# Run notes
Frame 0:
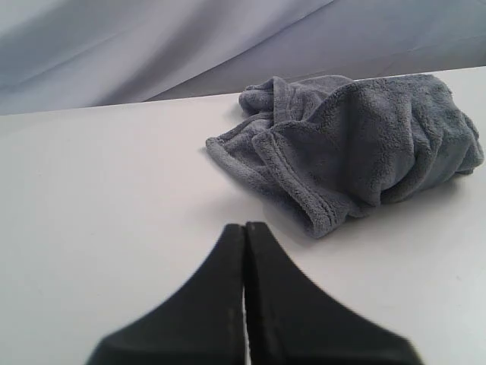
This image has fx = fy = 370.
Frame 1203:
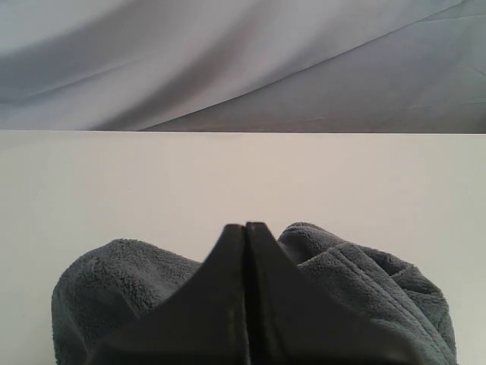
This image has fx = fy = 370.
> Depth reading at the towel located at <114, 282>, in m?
0.222 m
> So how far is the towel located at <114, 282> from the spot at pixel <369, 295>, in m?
0.165 m
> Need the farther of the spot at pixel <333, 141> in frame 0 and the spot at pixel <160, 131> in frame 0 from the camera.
The spot at pixel <160, 131> in frame 0
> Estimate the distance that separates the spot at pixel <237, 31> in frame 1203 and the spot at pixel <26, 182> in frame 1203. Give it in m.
0.670 m
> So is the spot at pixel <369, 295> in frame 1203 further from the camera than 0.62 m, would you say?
Nope
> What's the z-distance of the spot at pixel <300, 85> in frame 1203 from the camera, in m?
1.095 m
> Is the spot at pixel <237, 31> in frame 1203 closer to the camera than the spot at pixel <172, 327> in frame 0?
Nope
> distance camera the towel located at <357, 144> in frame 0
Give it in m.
0.352 m
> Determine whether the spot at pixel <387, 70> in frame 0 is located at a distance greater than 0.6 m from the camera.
Yep
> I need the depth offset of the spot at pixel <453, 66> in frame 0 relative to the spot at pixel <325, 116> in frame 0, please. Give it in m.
0.745 m
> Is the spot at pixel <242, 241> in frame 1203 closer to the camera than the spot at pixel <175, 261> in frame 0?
Yep
